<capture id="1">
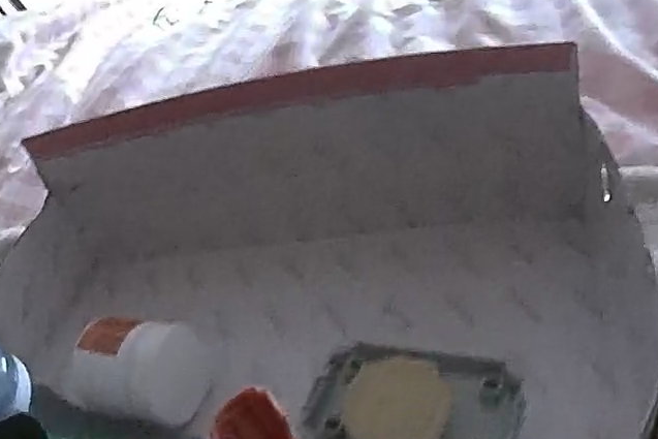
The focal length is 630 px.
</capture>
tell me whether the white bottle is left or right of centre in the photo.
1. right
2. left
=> 2.
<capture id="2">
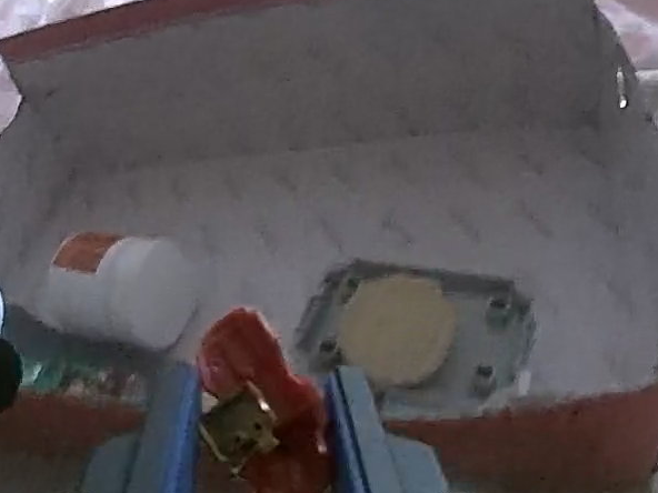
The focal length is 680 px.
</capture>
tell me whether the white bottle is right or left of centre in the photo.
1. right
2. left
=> 2.
